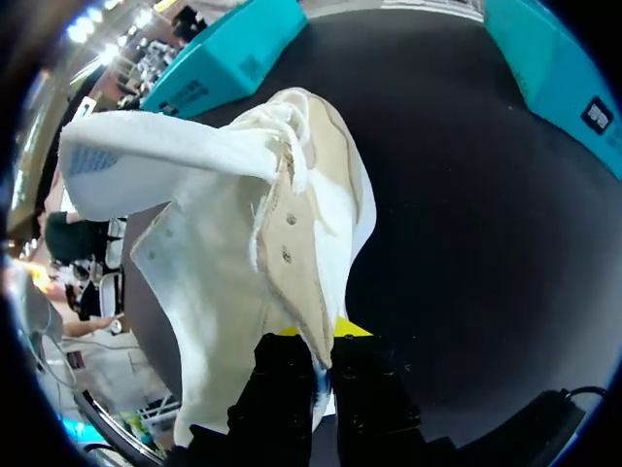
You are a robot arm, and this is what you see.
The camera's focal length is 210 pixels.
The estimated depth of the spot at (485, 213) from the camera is 13.4 cm.
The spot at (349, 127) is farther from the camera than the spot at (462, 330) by 6.5 cm.
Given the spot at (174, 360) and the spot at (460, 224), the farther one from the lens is the spot at (174, 360).
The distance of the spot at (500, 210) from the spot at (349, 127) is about 17.0 cm.
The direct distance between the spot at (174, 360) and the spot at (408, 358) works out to 40.7 cm.
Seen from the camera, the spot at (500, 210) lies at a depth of 12.8 cm.
